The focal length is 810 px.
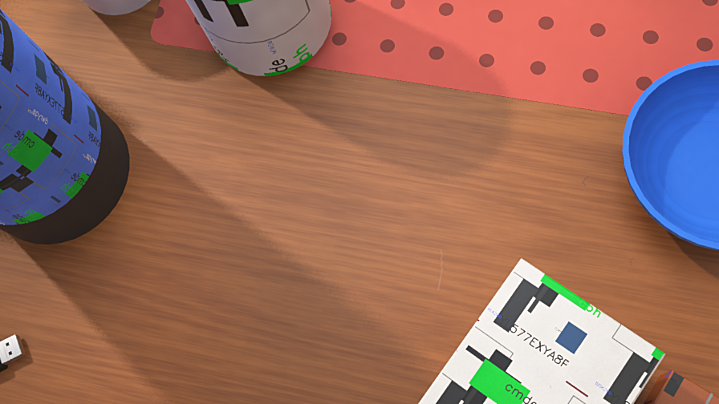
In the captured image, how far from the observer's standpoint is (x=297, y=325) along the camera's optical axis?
42.9 centimetres

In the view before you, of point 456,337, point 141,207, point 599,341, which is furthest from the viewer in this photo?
point 141,207

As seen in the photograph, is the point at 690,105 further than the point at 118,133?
No

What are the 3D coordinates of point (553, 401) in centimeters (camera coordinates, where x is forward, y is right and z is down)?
(33.7, 8.1, 8.3)

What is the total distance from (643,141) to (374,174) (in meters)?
0.144

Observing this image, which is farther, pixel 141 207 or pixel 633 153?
pixel 141 207

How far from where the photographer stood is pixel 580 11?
465mm

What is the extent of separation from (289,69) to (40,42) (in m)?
0.163

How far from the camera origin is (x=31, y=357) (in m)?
0.440

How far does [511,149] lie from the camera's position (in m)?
0.445

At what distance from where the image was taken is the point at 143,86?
19.07 inches

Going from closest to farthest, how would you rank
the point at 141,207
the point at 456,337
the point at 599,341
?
1. the point at 599,341
2. the point at 456,337
3. the point at 141,207

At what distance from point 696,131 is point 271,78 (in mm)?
238

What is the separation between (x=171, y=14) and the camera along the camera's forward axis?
497mm

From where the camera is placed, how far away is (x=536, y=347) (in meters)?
0.345

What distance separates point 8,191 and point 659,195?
1.063 feet

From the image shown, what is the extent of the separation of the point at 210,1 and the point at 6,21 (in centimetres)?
9.4

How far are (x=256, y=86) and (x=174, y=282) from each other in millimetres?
124

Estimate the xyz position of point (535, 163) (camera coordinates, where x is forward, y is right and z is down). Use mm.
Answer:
(441, 96, -21)

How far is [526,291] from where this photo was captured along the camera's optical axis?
35.3 centimetres

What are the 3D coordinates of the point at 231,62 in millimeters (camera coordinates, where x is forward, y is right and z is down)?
(466, -74, -80)

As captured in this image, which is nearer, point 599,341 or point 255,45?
point 599,341

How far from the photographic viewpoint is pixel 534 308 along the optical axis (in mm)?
350
